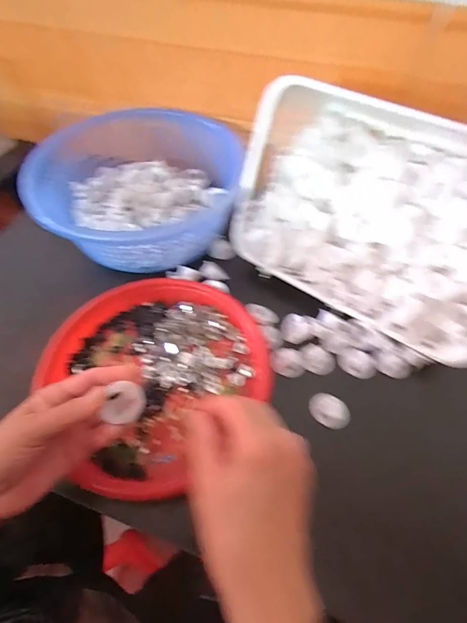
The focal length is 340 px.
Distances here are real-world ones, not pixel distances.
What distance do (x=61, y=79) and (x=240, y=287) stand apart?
46.1cm

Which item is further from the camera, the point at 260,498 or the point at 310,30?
the point at 310,30

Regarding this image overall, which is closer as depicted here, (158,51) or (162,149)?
(158,51)

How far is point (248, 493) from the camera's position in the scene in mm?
196

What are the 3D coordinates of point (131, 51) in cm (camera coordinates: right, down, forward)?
(-14.5, -37.1, 48.7)

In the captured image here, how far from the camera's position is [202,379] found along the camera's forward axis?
37.5 centimetres

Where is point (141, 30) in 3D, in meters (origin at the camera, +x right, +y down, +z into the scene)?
(-0.120, -0.368, 0.448)

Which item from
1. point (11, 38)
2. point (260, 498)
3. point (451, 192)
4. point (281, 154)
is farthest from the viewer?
point (11, 38)

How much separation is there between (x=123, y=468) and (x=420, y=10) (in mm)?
549

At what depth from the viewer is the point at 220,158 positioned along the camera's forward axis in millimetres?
557

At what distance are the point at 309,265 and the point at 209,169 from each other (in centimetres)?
27.6

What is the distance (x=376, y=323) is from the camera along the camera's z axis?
39.8 centimetres

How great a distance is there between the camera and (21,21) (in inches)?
18.61

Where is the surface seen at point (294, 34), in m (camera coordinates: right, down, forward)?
(0.068, -0.313, 0.386)

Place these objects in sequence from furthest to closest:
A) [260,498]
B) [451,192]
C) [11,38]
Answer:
[11,38]
[451,192]
[260,498]

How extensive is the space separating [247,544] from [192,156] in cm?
53.0

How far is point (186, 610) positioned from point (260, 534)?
375 mm

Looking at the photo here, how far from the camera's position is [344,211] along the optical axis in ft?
1.34

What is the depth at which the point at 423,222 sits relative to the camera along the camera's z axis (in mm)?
369

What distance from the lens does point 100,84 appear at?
0.56 m

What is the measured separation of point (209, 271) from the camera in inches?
17.87

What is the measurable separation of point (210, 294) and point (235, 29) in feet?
0.99

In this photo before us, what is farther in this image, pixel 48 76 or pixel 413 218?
pixel 48 76
